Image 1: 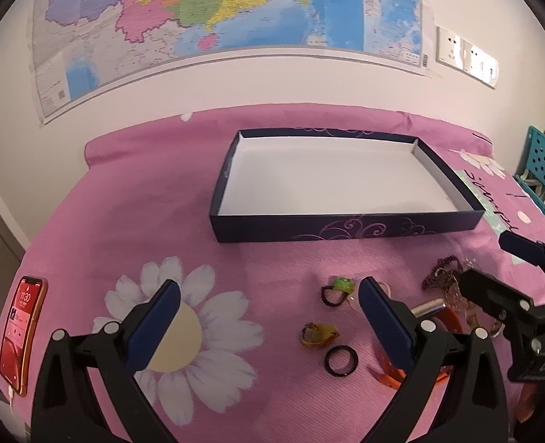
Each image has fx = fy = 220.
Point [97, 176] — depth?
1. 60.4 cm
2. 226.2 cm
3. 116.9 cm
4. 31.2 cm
4
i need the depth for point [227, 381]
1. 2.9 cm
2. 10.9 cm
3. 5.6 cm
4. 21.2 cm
2
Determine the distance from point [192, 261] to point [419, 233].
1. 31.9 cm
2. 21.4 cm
2
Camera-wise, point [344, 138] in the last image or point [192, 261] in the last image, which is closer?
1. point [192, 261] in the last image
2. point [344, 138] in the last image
1
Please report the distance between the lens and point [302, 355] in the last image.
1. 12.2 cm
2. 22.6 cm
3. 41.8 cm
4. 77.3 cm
1
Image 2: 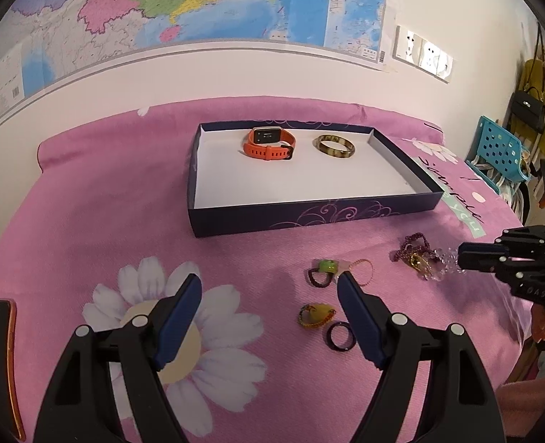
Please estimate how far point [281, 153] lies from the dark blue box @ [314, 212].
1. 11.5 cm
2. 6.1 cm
1
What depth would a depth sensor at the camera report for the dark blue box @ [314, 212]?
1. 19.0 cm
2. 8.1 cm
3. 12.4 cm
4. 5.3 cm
1
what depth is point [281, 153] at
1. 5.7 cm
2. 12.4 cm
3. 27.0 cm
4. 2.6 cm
3
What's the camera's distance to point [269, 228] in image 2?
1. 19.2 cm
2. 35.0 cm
1
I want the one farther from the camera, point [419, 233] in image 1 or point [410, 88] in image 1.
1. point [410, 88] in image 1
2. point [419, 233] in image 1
1
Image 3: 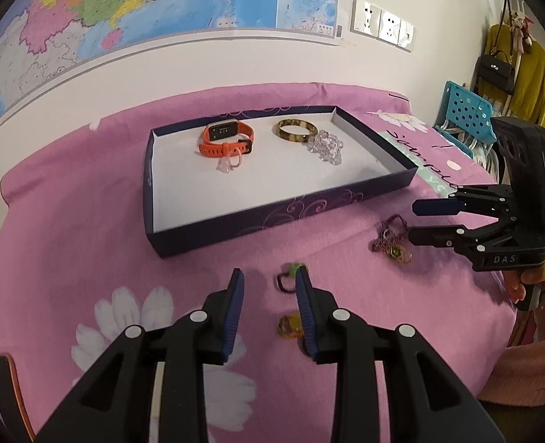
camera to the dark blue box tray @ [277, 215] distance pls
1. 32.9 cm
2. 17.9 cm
2
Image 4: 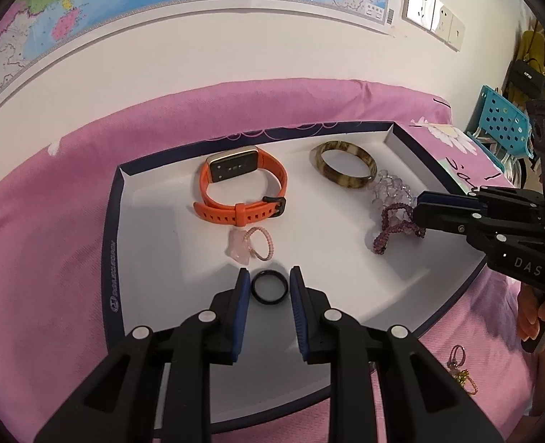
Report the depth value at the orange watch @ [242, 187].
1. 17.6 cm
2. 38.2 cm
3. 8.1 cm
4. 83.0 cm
1
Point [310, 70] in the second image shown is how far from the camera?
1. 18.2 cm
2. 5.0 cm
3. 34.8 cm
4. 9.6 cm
3
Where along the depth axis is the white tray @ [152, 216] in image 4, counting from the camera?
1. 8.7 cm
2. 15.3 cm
2
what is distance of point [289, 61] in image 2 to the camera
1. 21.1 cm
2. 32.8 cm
2
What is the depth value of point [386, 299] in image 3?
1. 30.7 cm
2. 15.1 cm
2
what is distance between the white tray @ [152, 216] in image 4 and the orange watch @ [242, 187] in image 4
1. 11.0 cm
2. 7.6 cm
2
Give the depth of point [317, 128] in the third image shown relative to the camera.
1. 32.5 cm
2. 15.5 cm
1
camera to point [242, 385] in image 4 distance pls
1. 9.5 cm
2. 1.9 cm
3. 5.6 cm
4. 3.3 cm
1
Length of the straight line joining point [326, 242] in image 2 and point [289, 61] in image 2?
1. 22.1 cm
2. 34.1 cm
2
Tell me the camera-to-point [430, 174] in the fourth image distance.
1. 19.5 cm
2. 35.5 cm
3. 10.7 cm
1
